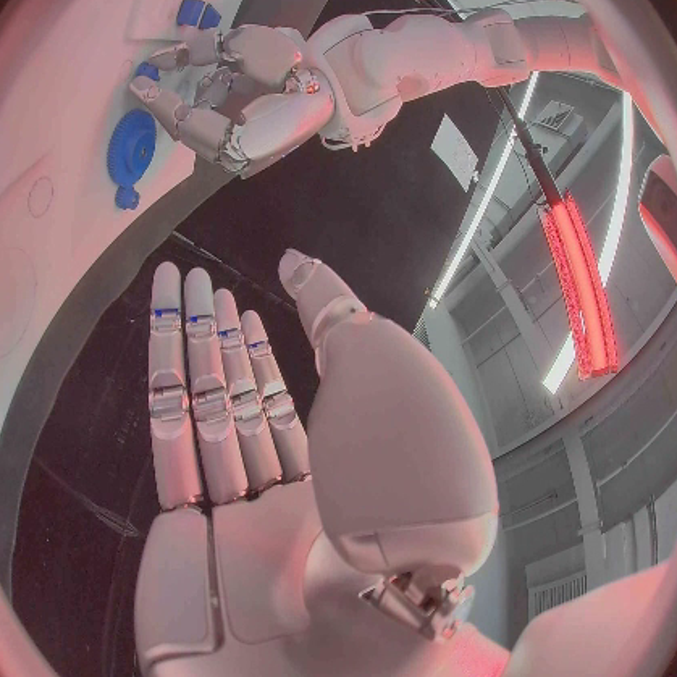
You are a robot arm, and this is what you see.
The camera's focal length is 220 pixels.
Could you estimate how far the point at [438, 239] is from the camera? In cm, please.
Its depth is about 103 centimeters.

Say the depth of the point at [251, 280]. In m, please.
I'd say 0.86 meters.

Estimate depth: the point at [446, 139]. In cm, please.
The point at [446, 139] sits about 85 centimeters away.

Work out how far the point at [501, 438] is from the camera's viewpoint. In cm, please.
Approximately 196 centimeters.

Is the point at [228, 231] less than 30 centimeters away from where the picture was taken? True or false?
False.

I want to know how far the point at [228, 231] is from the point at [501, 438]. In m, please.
Just about 2.84 meters.

